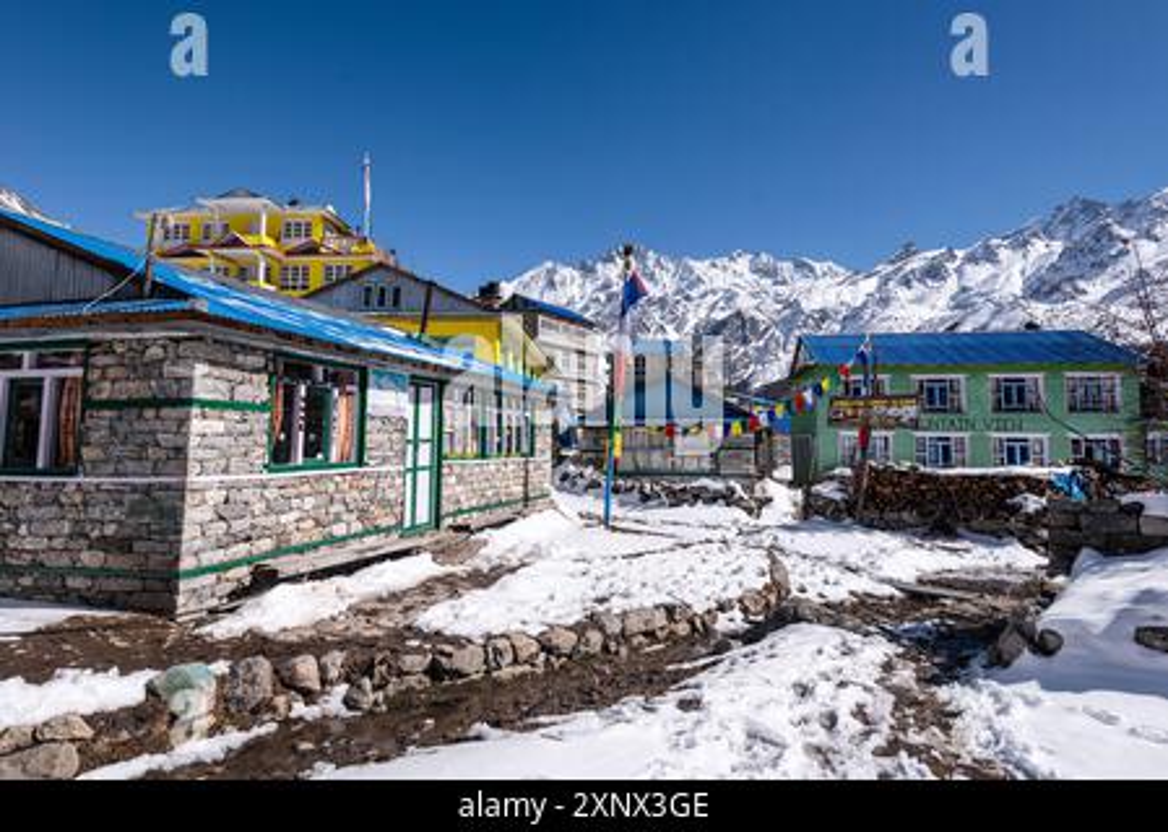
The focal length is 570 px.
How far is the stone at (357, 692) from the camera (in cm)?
512.1
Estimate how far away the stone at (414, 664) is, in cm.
563.3
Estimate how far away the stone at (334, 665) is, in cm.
534.6
